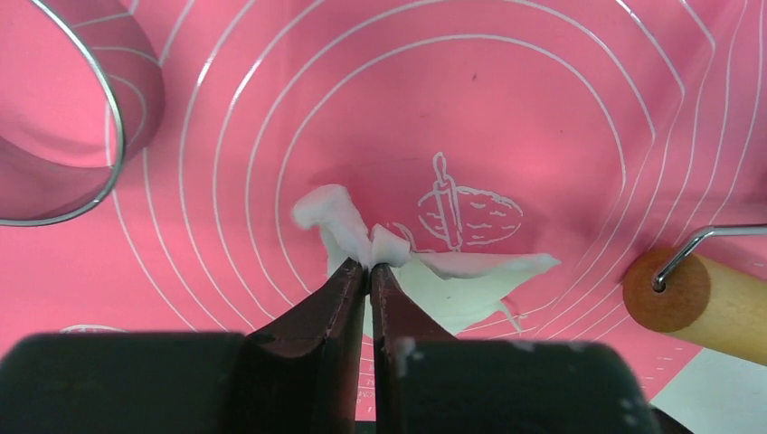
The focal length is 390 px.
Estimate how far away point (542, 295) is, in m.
0.198
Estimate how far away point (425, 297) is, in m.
0.180
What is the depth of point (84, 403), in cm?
3.0
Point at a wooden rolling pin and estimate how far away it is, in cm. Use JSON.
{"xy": [706, 311], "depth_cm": 16.0}
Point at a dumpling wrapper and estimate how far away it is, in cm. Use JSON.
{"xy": [456, 284], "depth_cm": 17.8}
